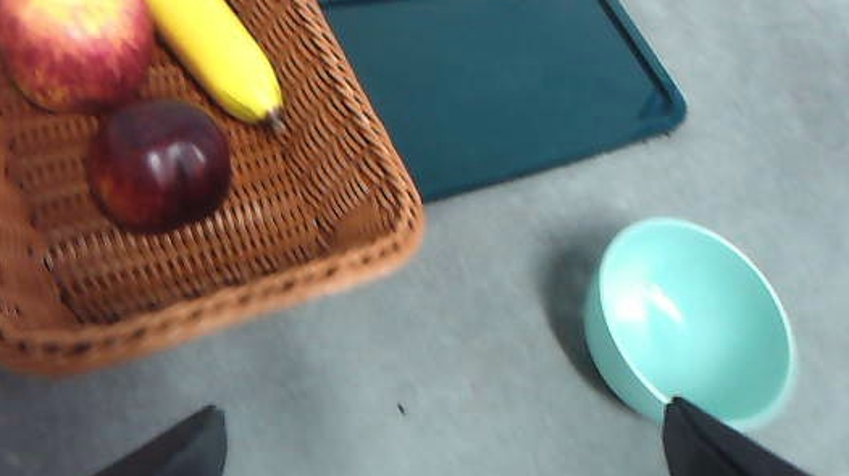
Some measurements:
Prompt: For someone facing the lens head-on, which arm, right or left, would have to reach across their body to touch the red-orange peach-like fruit at (73, 28)?
Response: Left

Prompt: If the photo were rotated 180 degrees, which side would the dark purple plum at (158, 163) end up on, right or left?
Response: Right

Prompt: Would pushing the dark purple plum at (158, 163) toward the gripper mean moving it rightward in the camera's view?
Response: Yes

